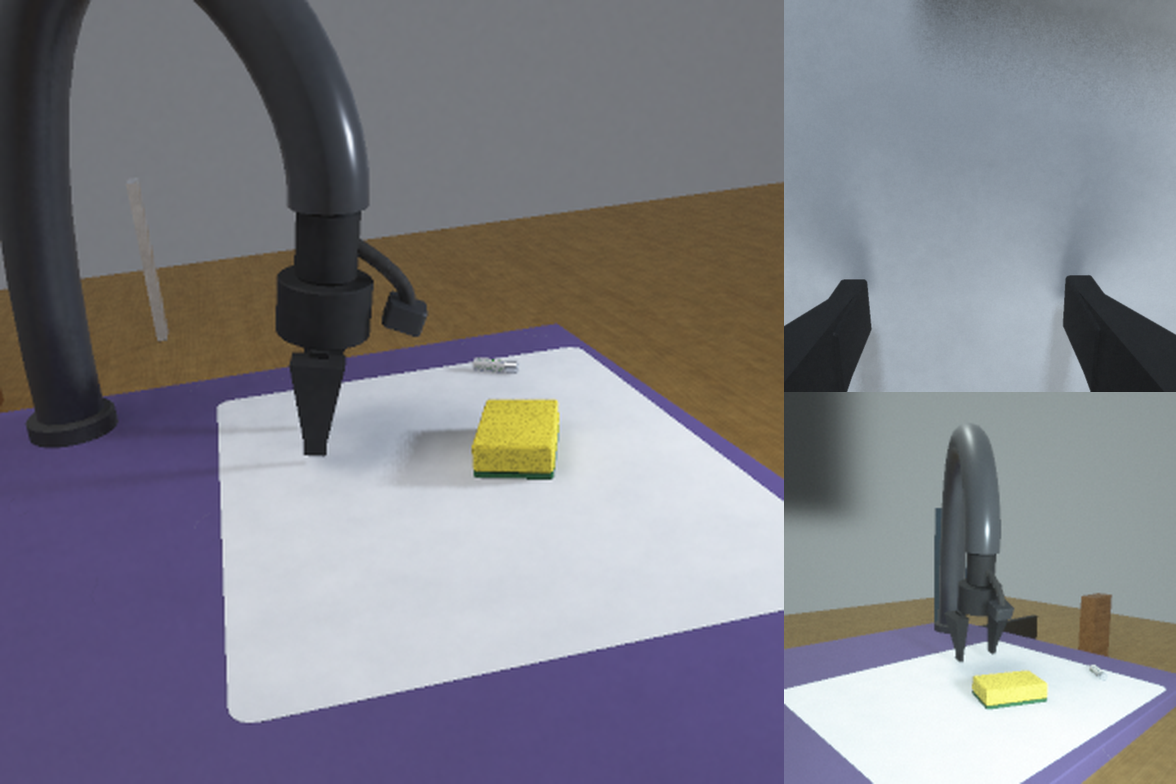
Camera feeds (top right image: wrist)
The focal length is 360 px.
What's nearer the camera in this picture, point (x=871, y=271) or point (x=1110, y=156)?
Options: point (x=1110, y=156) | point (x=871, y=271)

point (x=1110, y=156)

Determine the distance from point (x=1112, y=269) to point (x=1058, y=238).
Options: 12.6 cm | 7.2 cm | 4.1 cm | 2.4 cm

2.4 cm

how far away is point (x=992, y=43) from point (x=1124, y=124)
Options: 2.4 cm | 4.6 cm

4.6 cm

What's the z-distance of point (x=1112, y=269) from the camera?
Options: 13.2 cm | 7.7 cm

13.2 cm

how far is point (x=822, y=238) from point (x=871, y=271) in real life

2.2 cm.

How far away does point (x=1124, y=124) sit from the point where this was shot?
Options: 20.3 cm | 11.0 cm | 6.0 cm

11.0 cm

